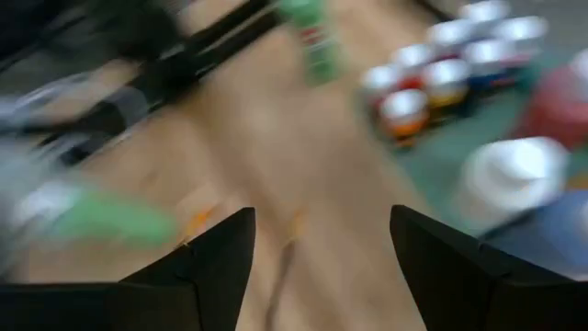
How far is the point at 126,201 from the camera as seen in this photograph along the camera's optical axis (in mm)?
446

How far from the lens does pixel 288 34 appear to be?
485 mm

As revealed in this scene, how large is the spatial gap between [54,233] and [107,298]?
0.33 m

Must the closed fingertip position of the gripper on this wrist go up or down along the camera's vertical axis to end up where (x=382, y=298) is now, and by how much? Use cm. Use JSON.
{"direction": "down", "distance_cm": 12.0}

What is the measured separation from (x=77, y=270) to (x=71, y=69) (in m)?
0.40

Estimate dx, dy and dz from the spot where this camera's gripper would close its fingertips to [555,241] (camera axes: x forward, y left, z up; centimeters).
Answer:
(6.7, -14.2, -2.7)

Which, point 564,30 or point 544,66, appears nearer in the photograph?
point 544,66

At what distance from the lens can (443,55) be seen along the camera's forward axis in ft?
0.99

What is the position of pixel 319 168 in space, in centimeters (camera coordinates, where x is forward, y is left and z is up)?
(38.3, -2.4, -0.4)

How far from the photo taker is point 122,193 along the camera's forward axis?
1.491 feet

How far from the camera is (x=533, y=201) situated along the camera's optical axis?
0.18m

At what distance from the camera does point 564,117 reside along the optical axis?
205mm

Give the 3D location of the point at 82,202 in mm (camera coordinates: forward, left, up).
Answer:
(290, 215, -37)

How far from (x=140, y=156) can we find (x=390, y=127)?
1.277ft

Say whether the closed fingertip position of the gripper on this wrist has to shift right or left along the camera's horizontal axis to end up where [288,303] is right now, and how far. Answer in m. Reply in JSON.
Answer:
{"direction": "left", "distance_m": 0.023}

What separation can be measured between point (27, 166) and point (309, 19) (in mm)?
400

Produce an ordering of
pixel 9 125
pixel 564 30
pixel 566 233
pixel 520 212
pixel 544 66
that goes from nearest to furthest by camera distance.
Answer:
pixel 566 233 → pixel 520 212 → pixel 544 66 → pixel 564 30 → pixel 9 125

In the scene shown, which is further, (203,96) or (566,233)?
(203,96)

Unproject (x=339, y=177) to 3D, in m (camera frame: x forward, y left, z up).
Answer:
(0.372, -0.049, -0.016)

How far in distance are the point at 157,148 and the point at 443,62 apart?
16.28 inches

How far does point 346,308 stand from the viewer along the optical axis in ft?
1.03

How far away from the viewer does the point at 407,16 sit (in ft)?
1.43

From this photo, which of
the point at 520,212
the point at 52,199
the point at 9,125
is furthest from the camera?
the point at 9,125

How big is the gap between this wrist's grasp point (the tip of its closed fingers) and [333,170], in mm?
270

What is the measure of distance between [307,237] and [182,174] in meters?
0.21

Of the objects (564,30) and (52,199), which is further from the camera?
(564,30)

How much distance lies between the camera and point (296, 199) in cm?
37.6
